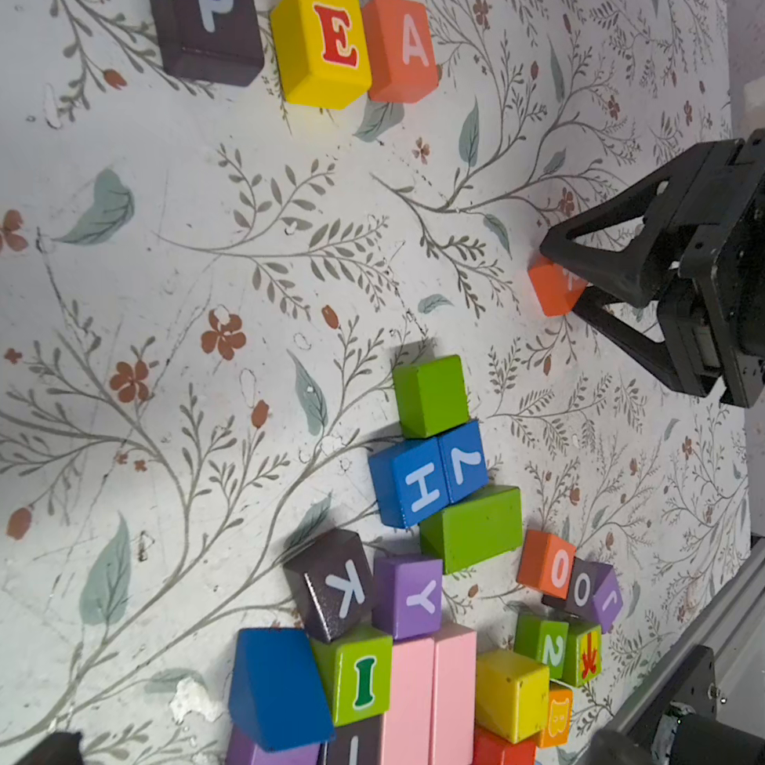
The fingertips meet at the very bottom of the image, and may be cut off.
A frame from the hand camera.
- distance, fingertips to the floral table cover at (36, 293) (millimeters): 147
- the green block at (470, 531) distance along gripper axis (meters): 0.15
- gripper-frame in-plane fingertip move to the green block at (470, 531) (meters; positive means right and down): (0.05, 0.05)
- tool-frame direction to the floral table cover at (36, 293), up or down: up
